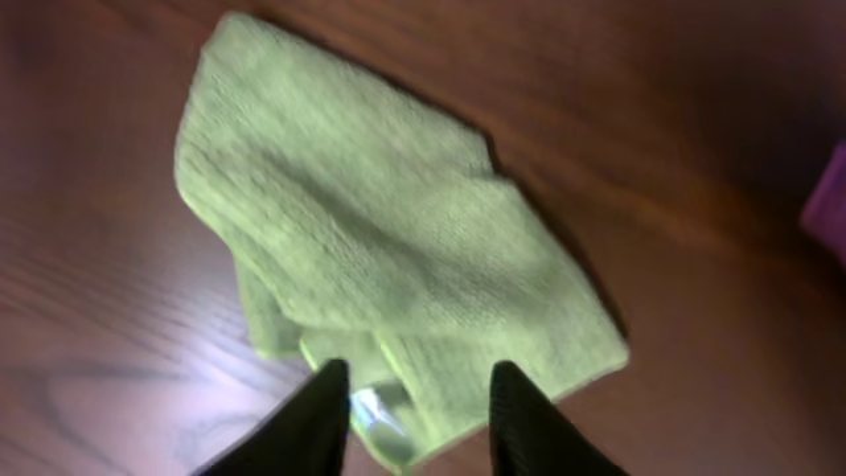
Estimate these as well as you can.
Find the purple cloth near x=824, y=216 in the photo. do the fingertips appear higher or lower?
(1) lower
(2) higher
1
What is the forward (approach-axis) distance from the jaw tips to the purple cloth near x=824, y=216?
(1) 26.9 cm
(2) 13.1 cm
2
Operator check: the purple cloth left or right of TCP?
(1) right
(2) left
1
